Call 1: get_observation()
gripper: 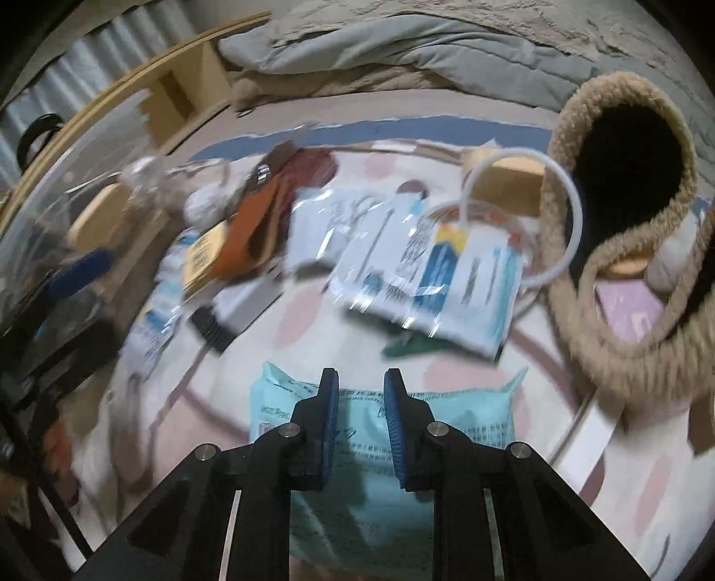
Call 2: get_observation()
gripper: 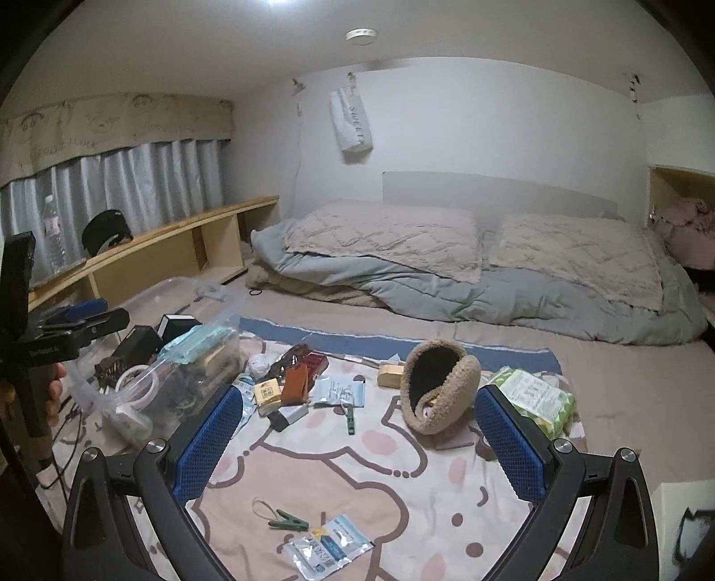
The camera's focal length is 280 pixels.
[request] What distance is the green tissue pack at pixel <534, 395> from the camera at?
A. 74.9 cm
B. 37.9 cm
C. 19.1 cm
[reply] B.
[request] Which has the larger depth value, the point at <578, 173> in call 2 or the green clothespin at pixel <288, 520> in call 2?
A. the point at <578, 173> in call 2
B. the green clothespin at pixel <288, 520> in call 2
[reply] A.
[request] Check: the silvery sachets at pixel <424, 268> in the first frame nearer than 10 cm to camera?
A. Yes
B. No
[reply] B.
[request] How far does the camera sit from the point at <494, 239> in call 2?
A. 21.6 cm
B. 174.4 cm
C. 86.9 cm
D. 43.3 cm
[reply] C.
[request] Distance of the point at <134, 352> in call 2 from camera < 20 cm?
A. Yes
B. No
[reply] B.
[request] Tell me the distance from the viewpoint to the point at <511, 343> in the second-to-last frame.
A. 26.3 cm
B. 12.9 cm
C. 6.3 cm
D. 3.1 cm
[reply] B.
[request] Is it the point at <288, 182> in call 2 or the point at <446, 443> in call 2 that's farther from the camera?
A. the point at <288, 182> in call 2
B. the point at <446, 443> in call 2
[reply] A.
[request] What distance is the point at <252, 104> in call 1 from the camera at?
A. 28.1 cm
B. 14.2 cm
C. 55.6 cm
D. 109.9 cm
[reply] C.
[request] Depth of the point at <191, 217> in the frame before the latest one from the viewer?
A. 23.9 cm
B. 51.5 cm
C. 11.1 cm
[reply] A.
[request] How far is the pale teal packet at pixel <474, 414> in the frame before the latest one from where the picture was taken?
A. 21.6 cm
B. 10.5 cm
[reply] B.
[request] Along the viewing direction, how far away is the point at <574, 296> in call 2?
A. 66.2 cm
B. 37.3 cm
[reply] A.
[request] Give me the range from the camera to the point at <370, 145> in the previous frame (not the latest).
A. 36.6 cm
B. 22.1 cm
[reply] B.
